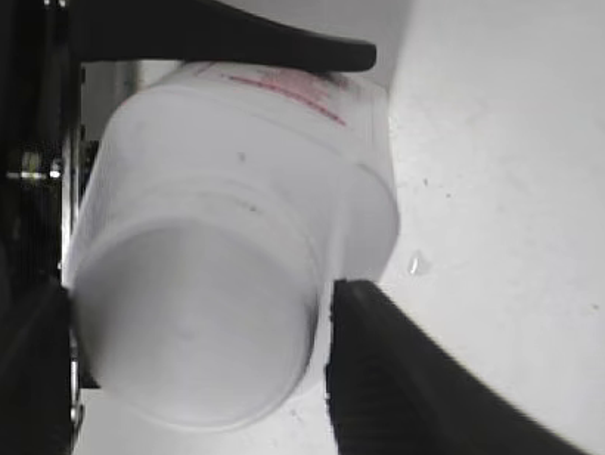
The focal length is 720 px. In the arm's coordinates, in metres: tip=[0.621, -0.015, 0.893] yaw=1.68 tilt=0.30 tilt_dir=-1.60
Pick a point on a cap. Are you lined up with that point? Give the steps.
Cap: at (192, 315)
Spot straight below the gripper: (202, 336)
Offset right in the image ≈ 0.001 m
Offset up in the image ≈ 0.011 m
Image right, in the arm's axes = (cos(yaw), sin(yaw)) = (cos(1.68), sin(1.68)) = (-0.109, 0.994)
Image up, in the arm's axes = (-sin(yaw), cos(yaw)) = (-0.994, -0.109)
Move = offset right × image right + offset up × image up = 0.001 × (-0.109, 0.994) + 0.011 × (-0.994, -0.109) = (-0.011, 0.000) m
Target = tip + move = (0.621, -0.015) + (-0.011, 0.000) = (0.610, -0.015) m
Length of the move = √((-0.011)² + 0.000²) = 0.011 m
Lined up (within 0.02 m)? 0.011 < 0.02, so yes
